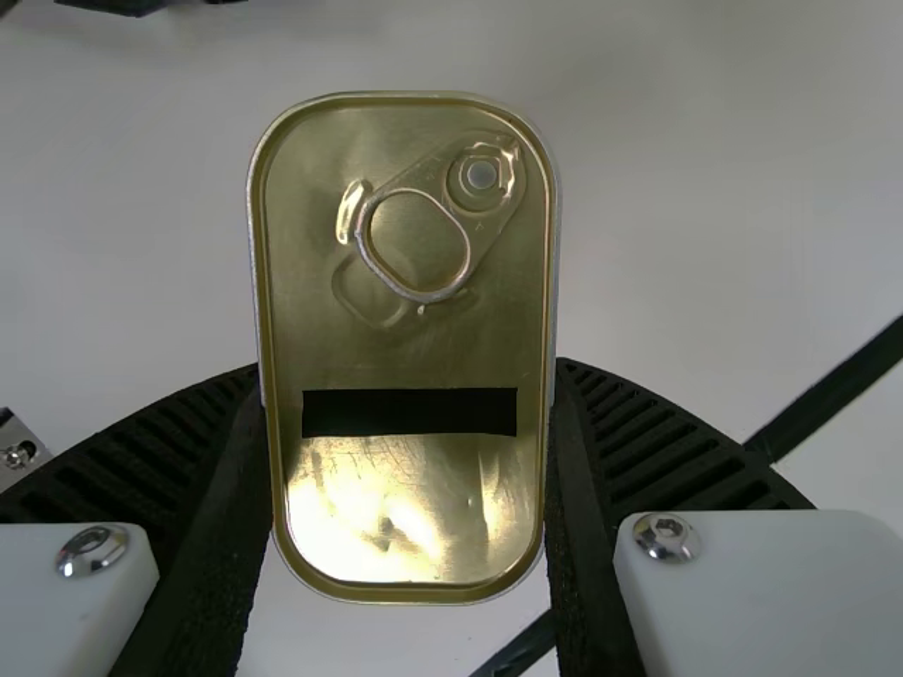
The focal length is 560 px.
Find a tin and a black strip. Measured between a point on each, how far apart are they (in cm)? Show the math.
Tin: at (402, 210), depth ≈ 9.4 cm
Black strip: at (872, 360), depth ≈ 27.0 cm
Gap across the image ≈ 21.8 cm
Depth gap = 27.0 − 9.4 = 17.6 cm
Distance = √(gap across the image² + depth gap²) = √(21.8² + 17.6²) = 28.0 cm
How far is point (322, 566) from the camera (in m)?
0.105
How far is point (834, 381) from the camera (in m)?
0.271
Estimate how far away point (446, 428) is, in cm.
10.1
